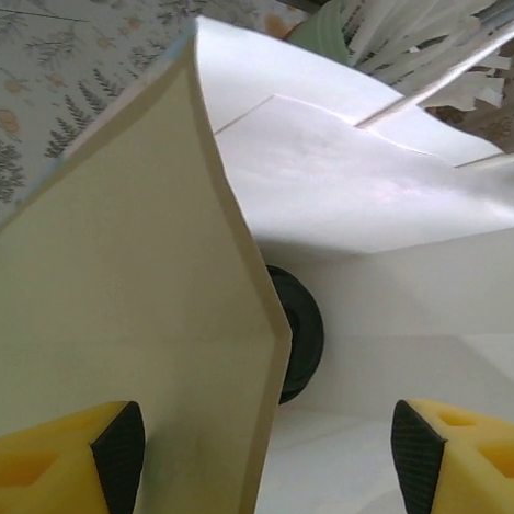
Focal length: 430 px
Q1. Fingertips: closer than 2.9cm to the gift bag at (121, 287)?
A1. no

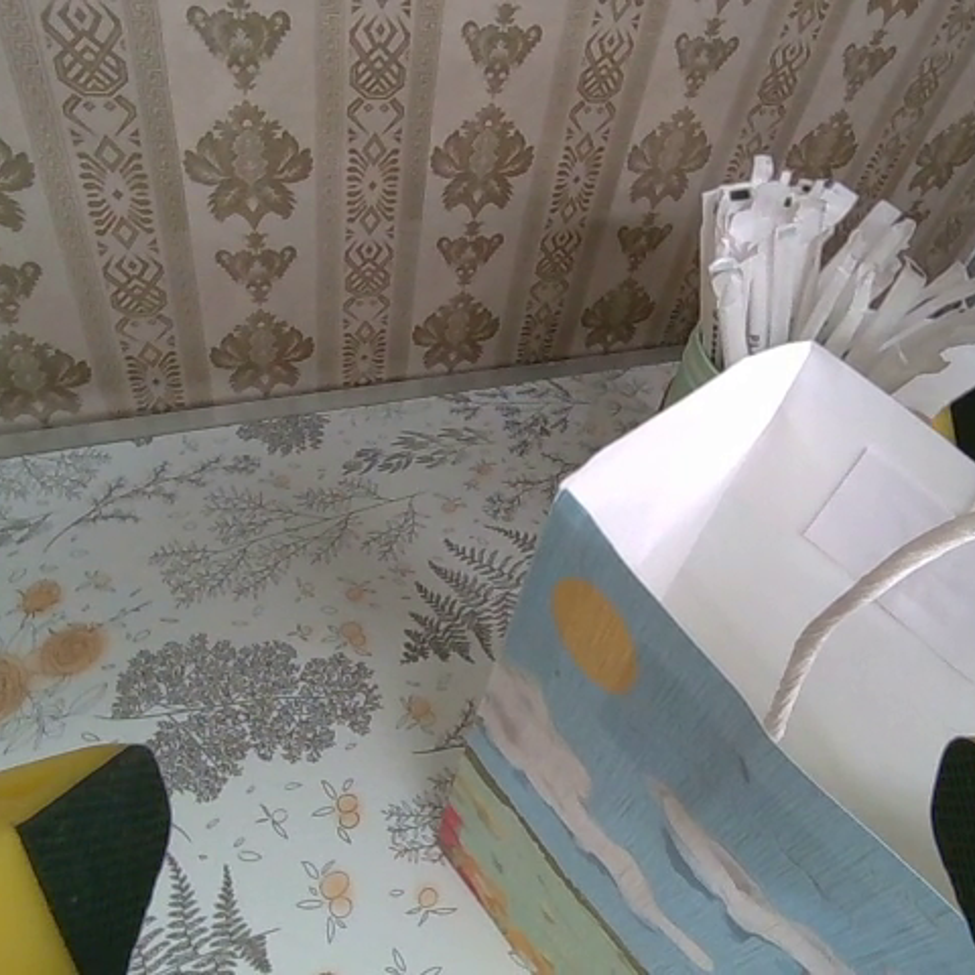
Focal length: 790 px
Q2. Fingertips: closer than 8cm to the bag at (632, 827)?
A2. no

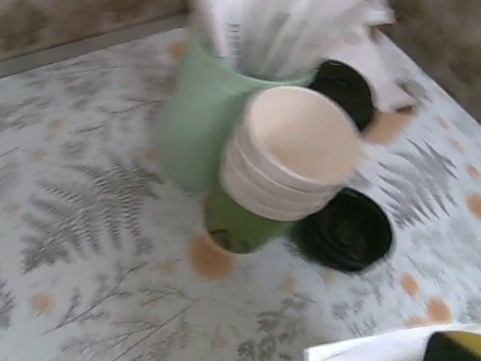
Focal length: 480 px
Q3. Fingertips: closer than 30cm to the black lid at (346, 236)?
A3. no

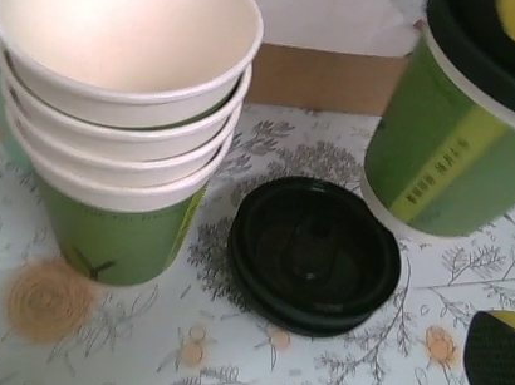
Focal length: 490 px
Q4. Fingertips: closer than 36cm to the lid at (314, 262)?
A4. yes

